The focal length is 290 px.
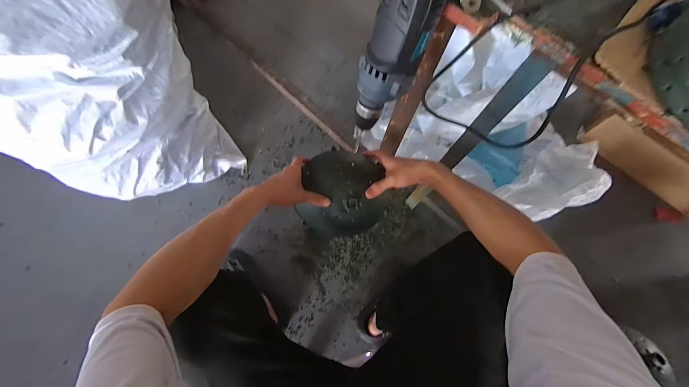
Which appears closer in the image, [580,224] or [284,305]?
[284,305]

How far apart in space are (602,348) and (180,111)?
0.95m

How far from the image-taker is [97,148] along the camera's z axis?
0.66 metres

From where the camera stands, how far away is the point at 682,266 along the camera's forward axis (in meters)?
1.06

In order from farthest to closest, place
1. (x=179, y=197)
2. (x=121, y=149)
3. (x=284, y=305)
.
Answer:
(x=179, y=197), (x=284, y=305), (x=121, y=149)

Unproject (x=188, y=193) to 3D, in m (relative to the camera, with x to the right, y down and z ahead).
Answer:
(-0.553, 0.001, 1.040)

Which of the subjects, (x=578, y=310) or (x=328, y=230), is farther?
(x=328, y=230)

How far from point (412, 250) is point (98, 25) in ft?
3.09

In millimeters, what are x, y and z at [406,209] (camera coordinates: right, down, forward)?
(221, 59, 1048)

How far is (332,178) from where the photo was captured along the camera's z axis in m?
0.60

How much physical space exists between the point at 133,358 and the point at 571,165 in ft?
3.17

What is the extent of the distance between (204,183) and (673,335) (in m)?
1.66

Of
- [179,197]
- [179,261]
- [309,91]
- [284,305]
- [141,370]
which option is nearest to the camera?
[141,370]

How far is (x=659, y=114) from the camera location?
0.33 m

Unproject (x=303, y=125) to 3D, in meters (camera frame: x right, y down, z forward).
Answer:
(-0.162, -0.266, 1.150)

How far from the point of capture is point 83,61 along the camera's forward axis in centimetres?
51.1

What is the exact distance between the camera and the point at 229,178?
1073mm

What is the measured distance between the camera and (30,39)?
42.9 centimetres

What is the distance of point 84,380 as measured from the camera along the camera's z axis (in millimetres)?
281

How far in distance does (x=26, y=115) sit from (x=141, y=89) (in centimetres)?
20.3

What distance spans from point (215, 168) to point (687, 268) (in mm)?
1744

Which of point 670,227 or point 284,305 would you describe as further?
point 670,227

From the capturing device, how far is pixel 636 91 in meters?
0.33
